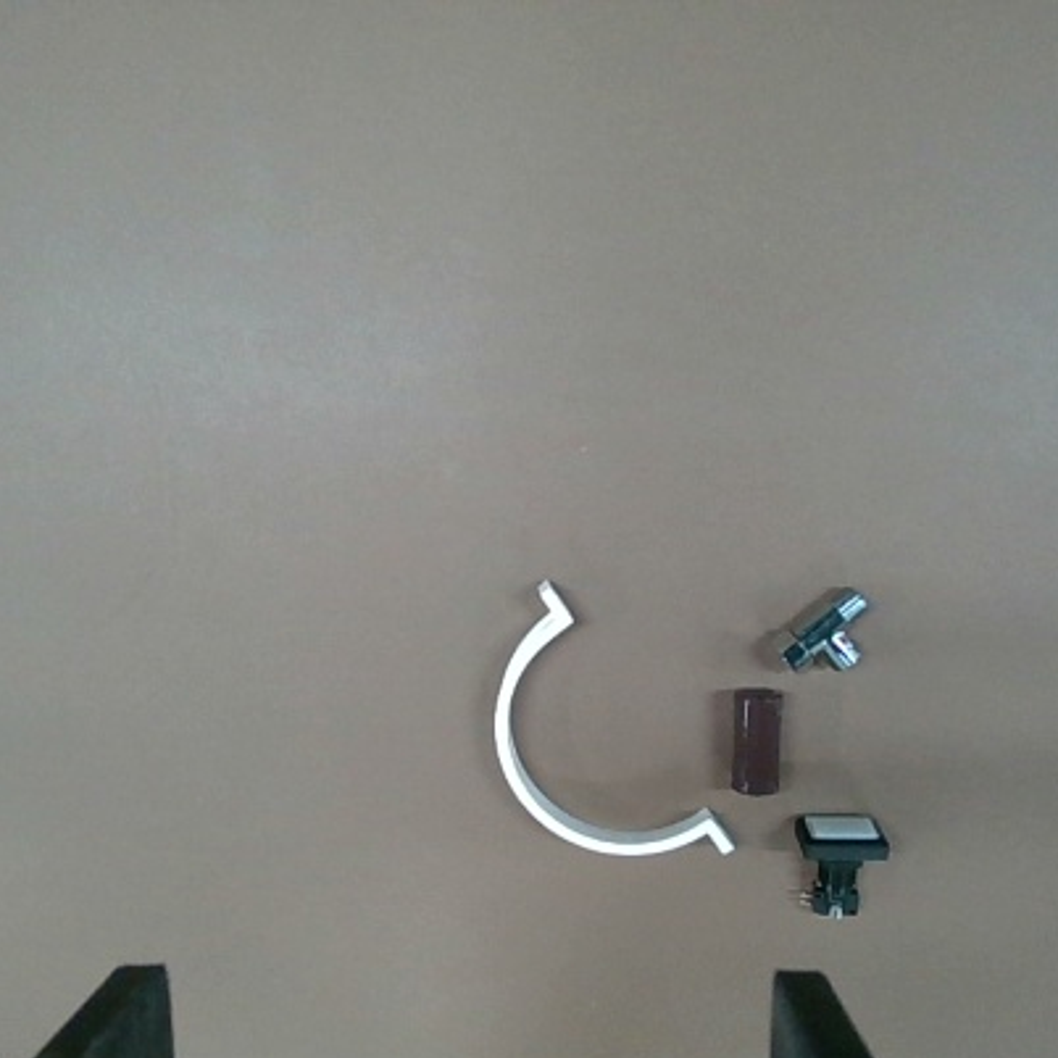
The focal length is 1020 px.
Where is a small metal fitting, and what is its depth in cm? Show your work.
Pixel: (817, 638)
Edge pixels: (821, 596), (821, 661)
Span in pixels = 661 − 596 = 65 px
Real span ≈ 4.1 cm
Depth = focal length × real span / span in pixels = 1020 × 4.1 / 65 = 64.3 cm
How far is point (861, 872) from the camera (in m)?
0.65
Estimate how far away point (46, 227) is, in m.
0.60
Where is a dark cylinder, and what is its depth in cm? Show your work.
Pixel: (756, 709)
Edge pixels: (755, 793), (759, 688)
Span in pixels = √((759 − 755)² + (793 − 688)²) = 105 px
Real span ≈ 6.4 cm
Depth = focal length × real span / span in pixels = 1020 × 6.4 / 105 = 62.2 cm
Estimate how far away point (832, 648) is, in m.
0.61
